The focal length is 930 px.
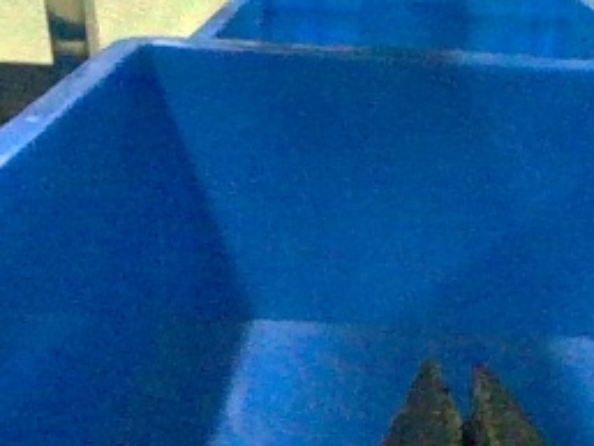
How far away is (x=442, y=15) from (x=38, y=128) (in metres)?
0.627

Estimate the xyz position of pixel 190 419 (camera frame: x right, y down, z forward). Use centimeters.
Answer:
(-5.3, 10.1, 48.8)

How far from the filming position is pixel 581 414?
0.489 meters

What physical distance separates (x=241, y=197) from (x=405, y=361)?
0.133 meters

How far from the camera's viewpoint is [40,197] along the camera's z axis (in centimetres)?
37.0

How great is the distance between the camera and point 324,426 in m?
0.483

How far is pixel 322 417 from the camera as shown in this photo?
48.9cm

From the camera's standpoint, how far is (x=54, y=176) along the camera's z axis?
0.383 metres

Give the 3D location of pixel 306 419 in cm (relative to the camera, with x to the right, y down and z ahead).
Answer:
(0.6, 10.2, 48.7)

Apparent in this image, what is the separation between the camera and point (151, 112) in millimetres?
510

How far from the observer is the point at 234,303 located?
56.8cm

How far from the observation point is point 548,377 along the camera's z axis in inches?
20.49

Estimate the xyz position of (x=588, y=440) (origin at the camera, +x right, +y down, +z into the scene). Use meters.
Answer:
(0.150, 0.112, 0.472)

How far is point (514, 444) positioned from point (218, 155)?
1.499ft

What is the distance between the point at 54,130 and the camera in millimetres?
382
